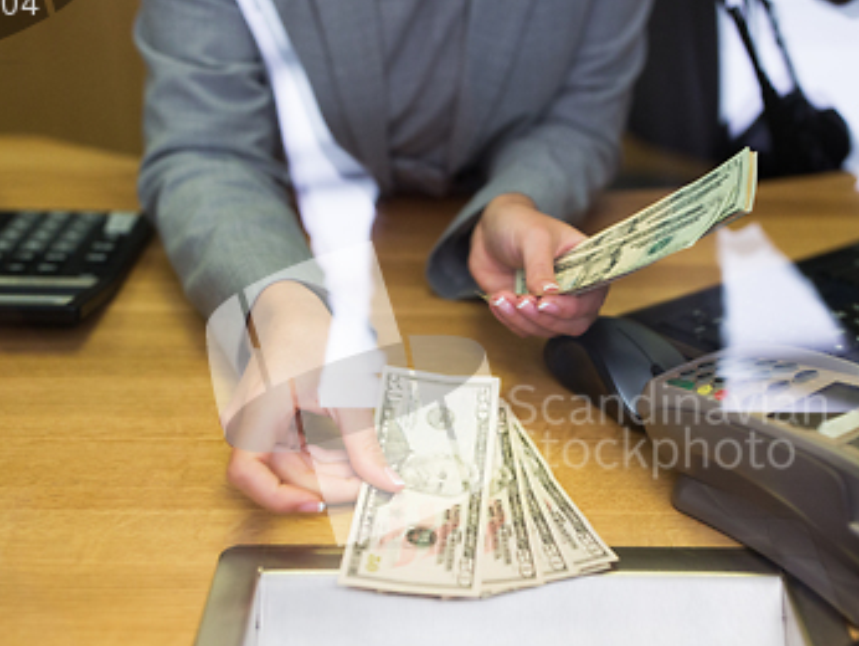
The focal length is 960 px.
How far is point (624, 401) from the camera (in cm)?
67.1
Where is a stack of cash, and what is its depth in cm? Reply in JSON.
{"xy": [463, 498], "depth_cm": 59.3}
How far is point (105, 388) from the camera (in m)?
0.695
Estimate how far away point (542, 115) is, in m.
0.995
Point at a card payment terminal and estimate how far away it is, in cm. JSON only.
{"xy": [832, 485], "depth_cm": 52.4}
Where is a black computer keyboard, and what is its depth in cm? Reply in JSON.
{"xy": [852, 294], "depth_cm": 77.1}
